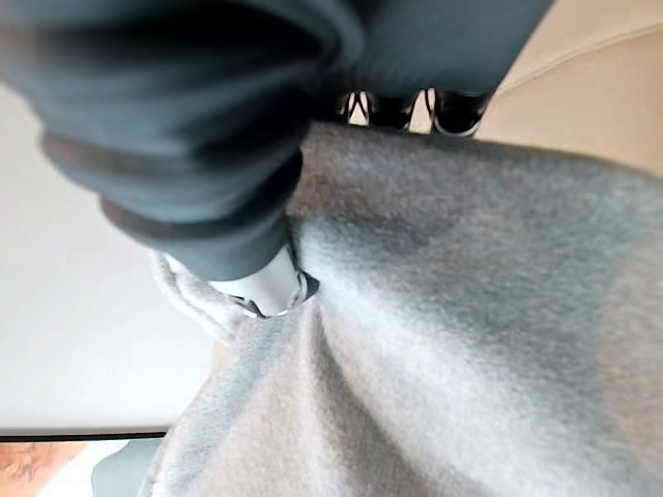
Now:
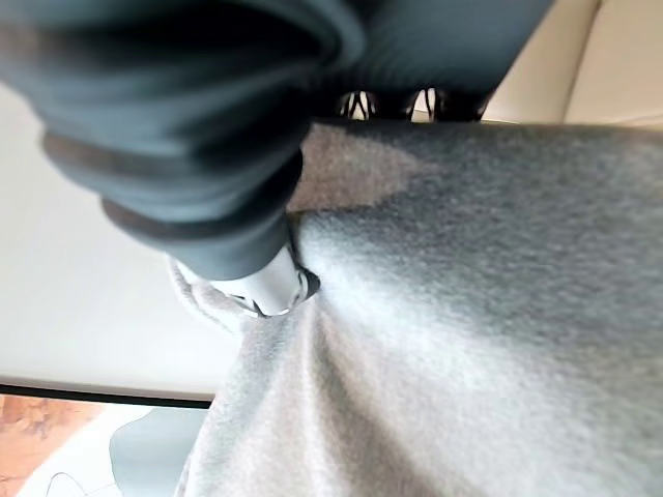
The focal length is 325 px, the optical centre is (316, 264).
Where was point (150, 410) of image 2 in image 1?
[128, 442]
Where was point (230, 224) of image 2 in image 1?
on the gripper
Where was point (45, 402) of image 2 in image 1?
[32, 446]
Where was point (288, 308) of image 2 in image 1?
moved
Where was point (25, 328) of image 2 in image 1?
[18, 381]
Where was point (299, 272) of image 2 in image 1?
moved
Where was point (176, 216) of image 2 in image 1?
on the gripper
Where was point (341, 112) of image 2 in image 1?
on the gripper
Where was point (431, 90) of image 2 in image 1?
on the gripper
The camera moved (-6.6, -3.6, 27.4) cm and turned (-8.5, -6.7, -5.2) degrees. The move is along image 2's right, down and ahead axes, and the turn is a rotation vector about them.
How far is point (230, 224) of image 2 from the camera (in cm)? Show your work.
Same point in image 1: it moves with the camera, so can't triangulate
Depth by eye ≈ 6.7 cm
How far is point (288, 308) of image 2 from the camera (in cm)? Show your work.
Same point in image 1: it moved, so can't triangulate
Depth by eye ≈ 11.3 cm
